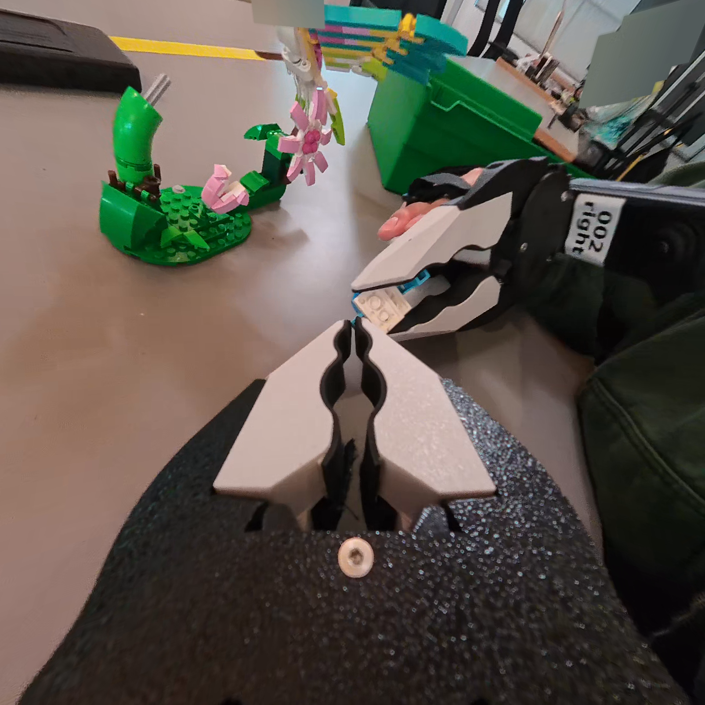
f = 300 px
Operator: What distance is the spot at pixel <688, 564> from the camera at?
(A) 48 mm
(B) 87 mm
(C) 157 mm
Robot: C
Operator: What distance is the spot at pixel <525, 91> from the camera at?
(A) 1016 mm
(B) 1788 mm
Robot: B
Operator: What distance is the spot at pixel <284, 337> from the camera at?
(A) 191 mm
(B) 370 mm
(C) 99 mm
(D) 51 mm
Robot: A
Operator: What distance is the spot at pixel <11, 156> from the camera at?
(A) 95 mm
(B) 181 mm
(C) 667 mm
(D) 348 mm
Robot: B
Operator: What distance is the spot at pixel <25, 181> from the camera at?
(A) 176 mm
(B) 95 mm
Robot: A
Operator: What distance is the spot at pixel <485, 469> from the camera at?
(A) 123 mm
(B) 68 mm
(C) 38 mm
Robot: B
Operator: What depth does the camera see the spot at pixel <41, 631> at?
(A) 65 mm
(B) 95 mm
Robot: B
